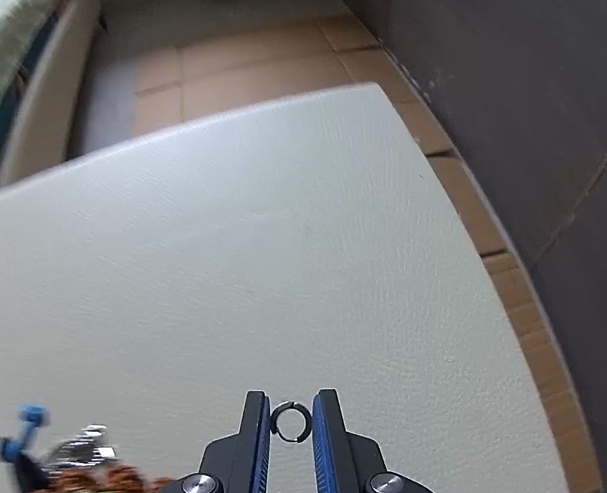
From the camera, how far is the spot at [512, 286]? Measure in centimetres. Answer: 66.1 centimetres, roughly.
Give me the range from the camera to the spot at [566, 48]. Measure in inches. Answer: Maybe 17.5 inches.
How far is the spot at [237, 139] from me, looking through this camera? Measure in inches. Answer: I'd estimate 9.4 inches.
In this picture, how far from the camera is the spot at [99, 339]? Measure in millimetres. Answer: That's 176 millimetres.
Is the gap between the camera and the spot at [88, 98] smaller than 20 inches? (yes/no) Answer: no
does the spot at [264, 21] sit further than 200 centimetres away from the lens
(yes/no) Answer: no
